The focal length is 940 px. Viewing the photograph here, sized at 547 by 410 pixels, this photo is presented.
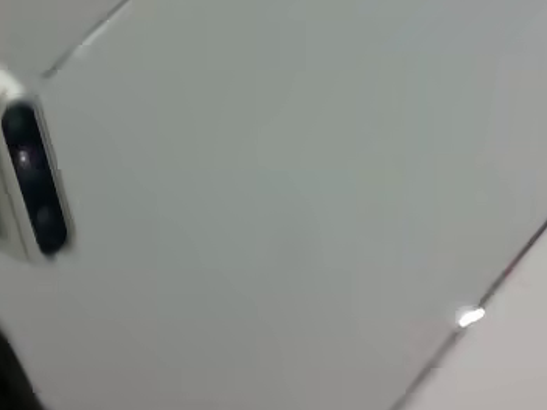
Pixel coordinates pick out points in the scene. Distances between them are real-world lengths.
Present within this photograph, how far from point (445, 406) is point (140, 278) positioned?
0.26 m

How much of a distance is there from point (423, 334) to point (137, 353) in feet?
0.83

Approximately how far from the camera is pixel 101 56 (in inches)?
26.39

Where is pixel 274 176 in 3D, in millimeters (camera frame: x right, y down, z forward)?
(1, -23, 739)

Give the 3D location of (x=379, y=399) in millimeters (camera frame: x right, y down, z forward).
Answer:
(88, 162, 796)

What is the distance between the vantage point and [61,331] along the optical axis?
677mm

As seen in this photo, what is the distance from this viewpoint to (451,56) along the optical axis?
2.615ft

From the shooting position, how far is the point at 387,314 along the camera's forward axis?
0.80 m

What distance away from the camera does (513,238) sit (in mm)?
841

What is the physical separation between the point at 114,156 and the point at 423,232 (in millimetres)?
279

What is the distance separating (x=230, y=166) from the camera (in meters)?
0.72

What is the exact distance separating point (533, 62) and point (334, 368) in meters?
0.32

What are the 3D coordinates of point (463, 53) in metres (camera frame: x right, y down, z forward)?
(0.163, -0.130, 0.800)

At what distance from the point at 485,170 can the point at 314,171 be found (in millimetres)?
170

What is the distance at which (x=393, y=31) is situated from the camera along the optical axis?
30.34 inches

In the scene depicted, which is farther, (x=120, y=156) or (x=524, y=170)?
(x=524, y=170)

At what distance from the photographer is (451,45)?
0.79m

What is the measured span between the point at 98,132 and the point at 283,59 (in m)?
0.16

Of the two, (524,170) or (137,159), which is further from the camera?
(524,170)

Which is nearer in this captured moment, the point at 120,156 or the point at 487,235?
the point at 120,156

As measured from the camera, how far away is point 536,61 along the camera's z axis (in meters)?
0.83
